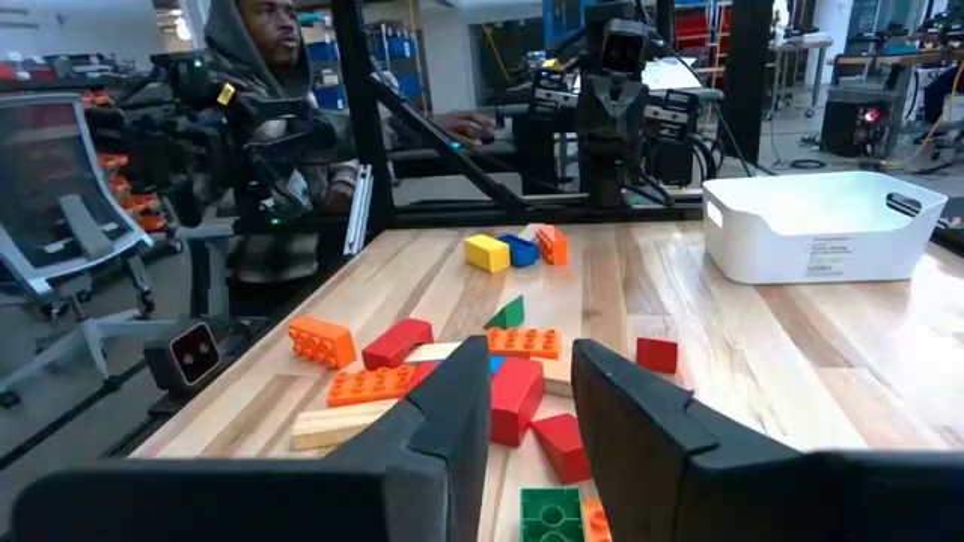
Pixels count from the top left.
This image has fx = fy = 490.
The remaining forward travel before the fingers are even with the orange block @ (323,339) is 284 millimetres.
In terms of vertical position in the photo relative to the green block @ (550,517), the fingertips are further up.
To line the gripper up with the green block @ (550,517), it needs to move 21 millimetres right.
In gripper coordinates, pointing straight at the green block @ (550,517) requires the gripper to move down.
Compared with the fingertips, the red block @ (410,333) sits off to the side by 79 millimetres left.
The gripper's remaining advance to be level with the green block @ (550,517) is 98 millimetres.
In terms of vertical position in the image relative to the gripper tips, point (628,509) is further down.
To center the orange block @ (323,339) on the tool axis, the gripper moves 157 millimetres left and 148 millimetres down.
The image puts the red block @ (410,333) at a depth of 421 millimetres.
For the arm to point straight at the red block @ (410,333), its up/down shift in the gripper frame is 140 millimetres down.
